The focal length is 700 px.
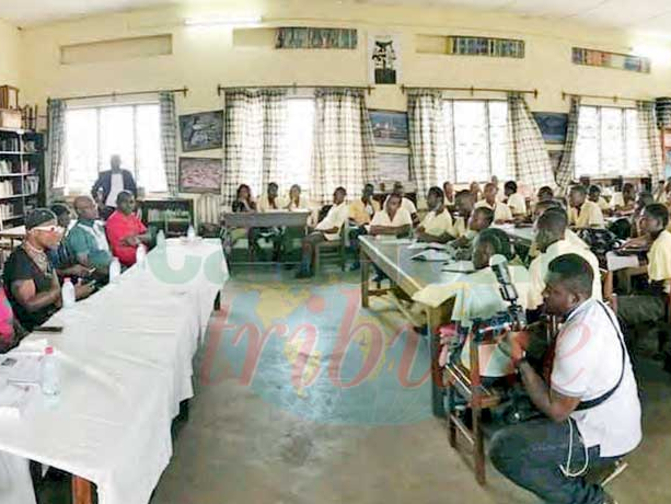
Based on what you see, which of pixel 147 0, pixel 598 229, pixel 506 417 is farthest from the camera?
pixel 147 0

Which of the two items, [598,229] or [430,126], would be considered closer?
[598,229]

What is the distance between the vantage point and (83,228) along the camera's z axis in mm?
5420

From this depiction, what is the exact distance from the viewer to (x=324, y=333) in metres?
5.67

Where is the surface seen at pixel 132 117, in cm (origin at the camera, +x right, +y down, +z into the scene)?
(-287, -191, 1004)

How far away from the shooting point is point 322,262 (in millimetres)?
9112

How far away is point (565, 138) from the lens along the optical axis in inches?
429

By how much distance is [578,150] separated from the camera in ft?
36.8

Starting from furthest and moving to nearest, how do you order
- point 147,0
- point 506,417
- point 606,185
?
1. point 606,185
2. point 147,0
3. point 506,417

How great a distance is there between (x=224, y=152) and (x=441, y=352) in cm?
662

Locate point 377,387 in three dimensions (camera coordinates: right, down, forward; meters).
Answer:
(0.26, 0.85, 4.35)

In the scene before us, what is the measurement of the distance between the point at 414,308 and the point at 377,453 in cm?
269

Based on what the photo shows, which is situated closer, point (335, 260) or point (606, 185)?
point (335, 260)

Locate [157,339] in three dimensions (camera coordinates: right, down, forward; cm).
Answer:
(-77, 37, 303)

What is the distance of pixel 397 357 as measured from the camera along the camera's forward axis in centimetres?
497

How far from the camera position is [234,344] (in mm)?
5453

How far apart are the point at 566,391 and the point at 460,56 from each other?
8545 millimetres

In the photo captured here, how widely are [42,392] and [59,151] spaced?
27.9 feet

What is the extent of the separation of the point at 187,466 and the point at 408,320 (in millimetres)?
3013

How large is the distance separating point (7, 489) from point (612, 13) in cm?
1013

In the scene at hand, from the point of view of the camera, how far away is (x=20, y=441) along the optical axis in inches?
78.3

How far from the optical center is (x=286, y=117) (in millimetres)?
9691

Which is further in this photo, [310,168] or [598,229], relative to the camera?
[310,168]
